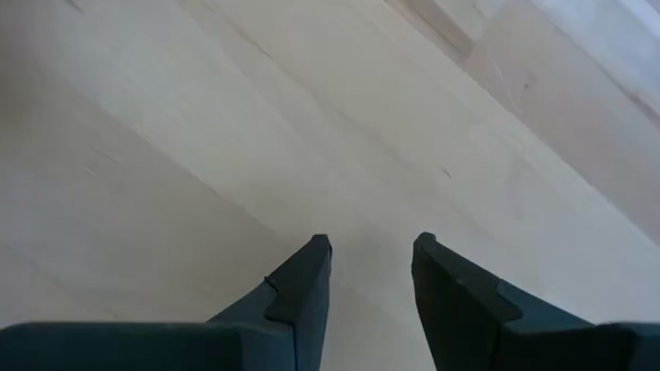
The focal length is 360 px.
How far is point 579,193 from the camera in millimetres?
144

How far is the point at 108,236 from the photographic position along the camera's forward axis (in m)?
0.099

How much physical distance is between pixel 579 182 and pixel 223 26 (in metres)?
0.148

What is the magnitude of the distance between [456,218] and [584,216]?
0.198 ft

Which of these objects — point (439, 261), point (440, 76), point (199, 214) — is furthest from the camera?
point (440, 76)

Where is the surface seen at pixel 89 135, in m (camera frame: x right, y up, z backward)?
(-0.068, 0.014, -0.100)

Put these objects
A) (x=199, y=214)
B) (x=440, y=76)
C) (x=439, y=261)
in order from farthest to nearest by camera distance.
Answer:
(x=440, y=76) → (x=199, y=214) → (x=439, y=261)

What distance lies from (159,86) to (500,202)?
12.4cm

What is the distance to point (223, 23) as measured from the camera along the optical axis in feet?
0.370

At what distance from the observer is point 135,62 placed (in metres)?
0.105

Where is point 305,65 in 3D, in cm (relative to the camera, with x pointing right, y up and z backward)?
(-0.8, 4.0, -11.9)

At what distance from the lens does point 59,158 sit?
0.098m

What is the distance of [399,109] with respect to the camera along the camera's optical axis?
0.126 m

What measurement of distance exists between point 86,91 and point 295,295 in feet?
0.280

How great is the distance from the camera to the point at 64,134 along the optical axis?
0.099m

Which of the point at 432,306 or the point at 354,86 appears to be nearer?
the point at 432,306

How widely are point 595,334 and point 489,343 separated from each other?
2.4cm

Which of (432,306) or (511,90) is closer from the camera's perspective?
(432,306)

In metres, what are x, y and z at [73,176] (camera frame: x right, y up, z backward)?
(-0.072, 0.003, -0.098)

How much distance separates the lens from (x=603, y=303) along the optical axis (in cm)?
14.2

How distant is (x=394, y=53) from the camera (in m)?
0.128

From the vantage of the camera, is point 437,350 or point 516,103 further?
point 516,103

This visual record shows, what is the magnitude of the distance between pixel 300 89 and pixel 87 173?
0.067 m
